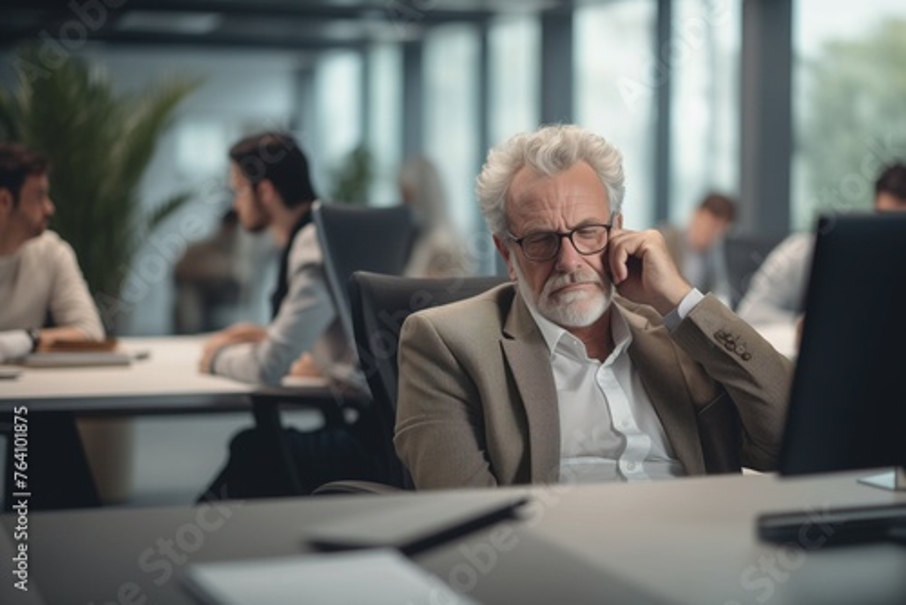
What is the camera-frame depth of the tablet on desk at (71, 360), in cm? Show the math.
Edge pixels: (23, 360), (132, 358)
Physical size across the line of sight: about 32.7 cm
Size in pixels = sqrt((132 - 23)^2 + (360 - 358)^2) = 109 px
Focal length: about 1340 px
Depth = focal length * physical size / size in pixels = 1340 * 32.7 / 109 = 402.0 cm
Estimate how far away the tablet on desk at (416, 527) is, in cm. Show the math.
Edge pixels: (313, 549), (529, 498)
Physical size across the line of sight: about 27.8 cm
Size in pixels = sqrt((529 - 313)^2 + (549 - 498)^2) = 222 px
Depth = focal length * physical size / size in pixels = 1340 * 27.8 / 222 = 167.8 cm
